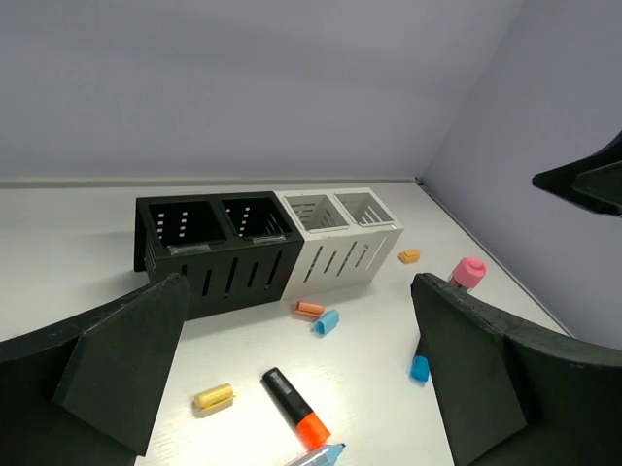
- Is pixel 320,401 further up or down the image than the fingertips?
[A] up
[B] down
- B
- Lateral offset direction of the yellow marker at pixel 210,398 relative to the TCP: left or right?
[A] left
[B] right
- A
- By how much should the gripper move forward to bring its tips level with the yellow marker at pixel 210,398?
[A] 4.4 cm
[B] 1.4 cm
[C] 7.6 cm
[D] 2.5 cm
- A
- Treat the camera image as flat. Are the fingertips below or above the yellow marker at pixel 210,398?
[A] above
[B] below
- A
